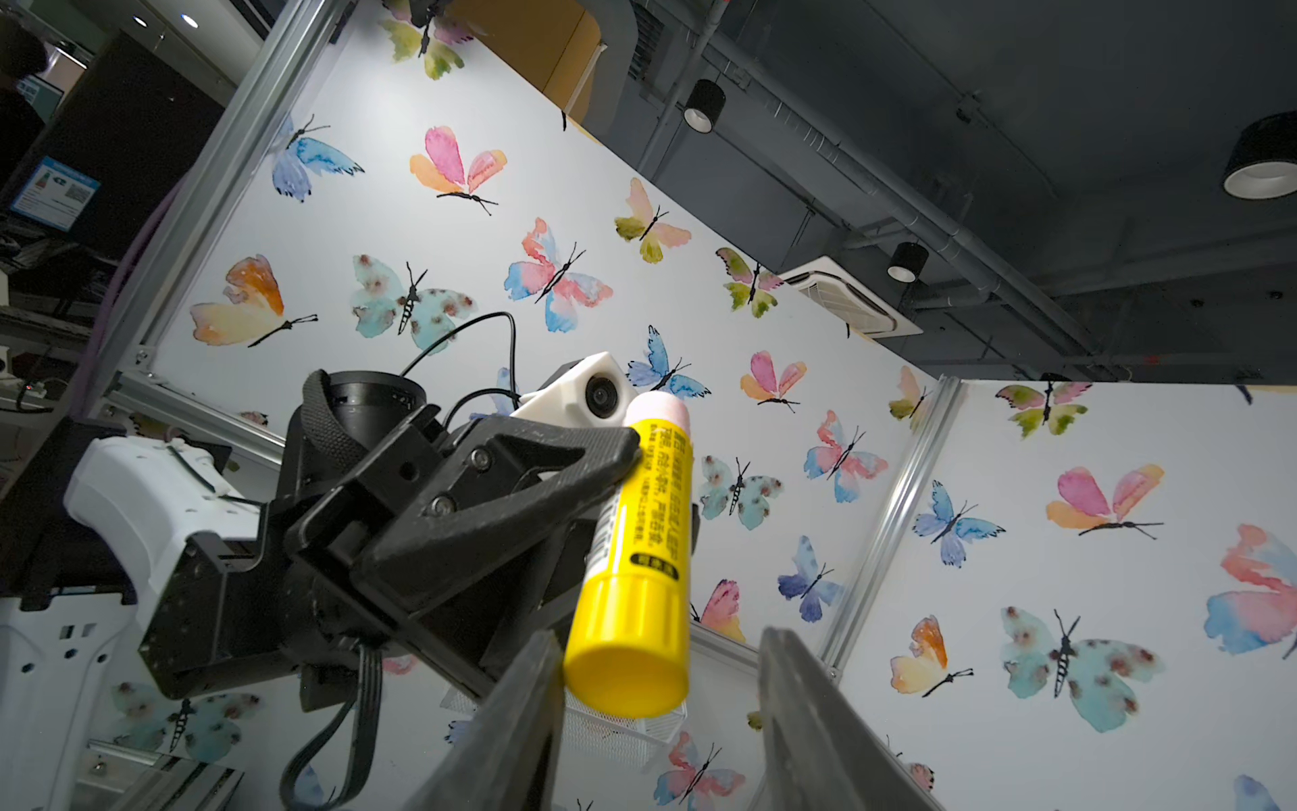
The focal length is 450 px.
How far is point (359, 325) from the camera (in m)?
0.584
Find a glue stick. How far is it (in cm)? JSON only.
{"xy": [628, 643], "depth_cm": 7.8}
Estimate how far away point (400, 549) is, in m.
0.120
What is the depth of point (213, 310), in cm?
53.1
